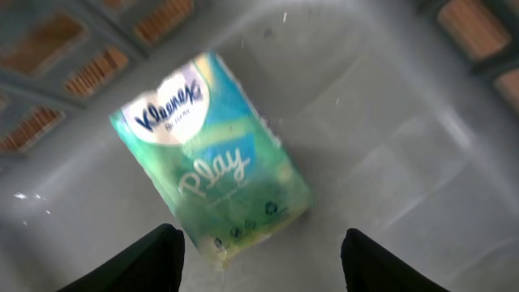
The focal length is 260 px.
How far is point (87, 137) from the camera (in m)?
0.13
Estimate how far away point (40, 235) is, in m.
0.13
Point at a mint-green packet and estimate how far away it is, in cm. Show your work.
Pixel: (203, 144)
Opposite edges: (161, 84), (266, 237)
Apparent span = √((266 - 161)² + (237 - 84)²) = 186 px
Physical span ≈ 7.2 cm
Depth = focal length × physical span / apparent span = 260 × 7.2 / 186 = 10.1 cm
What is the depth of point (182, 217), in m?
0.10
